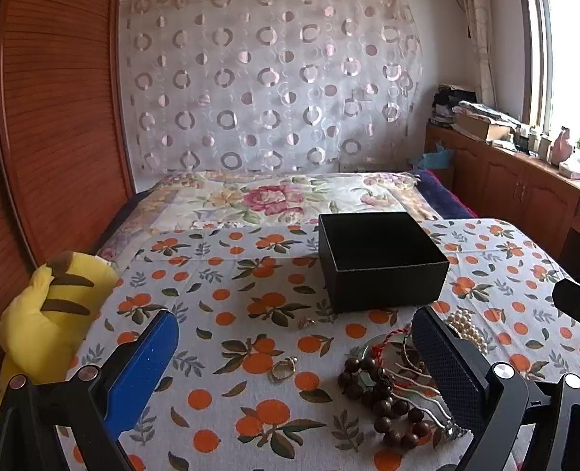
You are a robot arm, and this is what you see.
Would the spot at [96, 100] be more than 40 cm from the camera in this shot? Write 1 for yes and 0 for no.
1
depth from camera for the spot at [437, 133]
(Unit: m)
1.966 m
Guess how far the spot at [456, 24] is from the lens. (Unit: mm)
1646 mm
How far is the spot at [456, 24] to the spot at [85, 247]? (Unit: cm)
291.4 cm
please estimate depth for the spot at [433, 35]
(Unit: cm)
171.6 cm
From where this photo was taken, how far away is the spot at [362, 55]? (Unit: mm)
1807 mm
